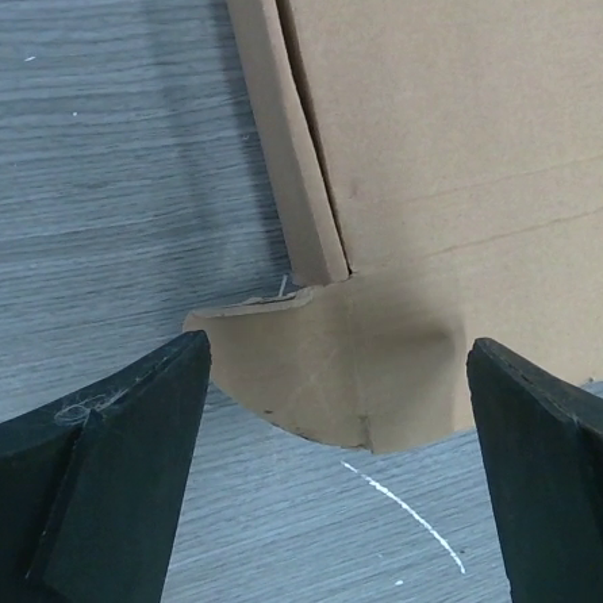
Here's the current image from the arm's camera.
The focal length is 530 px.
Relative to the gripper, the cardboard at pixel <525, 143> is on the right.
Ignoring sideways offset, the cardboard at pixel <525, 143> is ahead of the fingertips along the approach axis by five centimetres.
